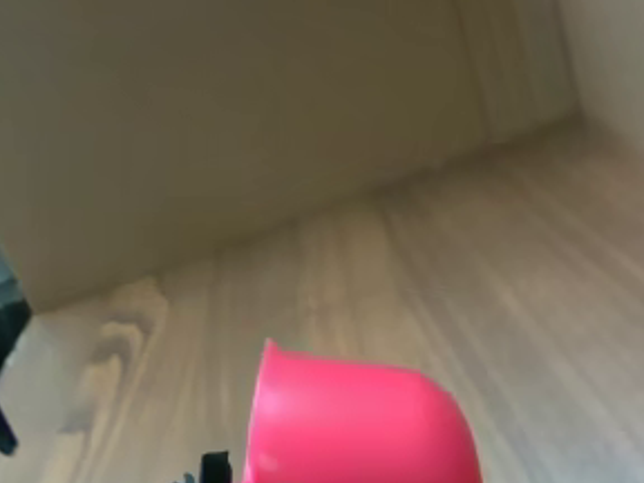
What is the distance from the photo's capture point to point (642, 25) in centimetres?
68.4

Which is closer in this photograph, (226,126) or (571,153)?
(571,153)

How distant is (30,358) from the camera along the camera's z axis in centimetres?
89.4

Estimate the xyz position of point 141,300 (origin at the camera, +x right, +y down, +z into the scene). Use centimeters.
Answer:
(-23.5, 7.7, 92.2)

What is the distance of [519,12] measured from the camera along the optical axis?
876mm

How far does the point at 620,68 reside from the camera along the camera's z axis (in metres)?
0.77

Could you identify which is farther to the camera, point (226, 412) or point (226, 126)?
point (226, 126)

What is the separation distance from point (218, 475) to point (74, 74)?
0.88 metres

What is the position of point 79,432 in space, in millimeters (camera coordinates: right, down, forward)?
(-242, 190, 694)

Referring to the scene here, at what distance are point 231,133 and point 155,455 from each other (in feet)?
1.45

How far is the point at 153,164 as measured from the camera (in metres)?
0.93

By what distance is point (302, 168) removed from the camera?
0.94 meters

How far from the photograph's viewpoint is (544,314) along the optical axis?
2.000 feet

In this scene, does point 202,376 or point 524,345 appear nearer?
point 524,345

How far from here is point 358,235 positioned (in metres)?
0.86

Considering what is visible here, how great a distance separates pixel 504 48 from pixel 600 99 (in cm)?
12.4

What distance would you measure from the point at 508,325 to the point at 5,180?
0.68 m

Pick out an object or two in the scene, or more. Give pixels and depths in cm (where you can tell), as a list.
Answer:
- pink scoop [387,481]
- beige board [195,36]: 87.2 cm
- wooden desk [600,280]: 62.5 cm
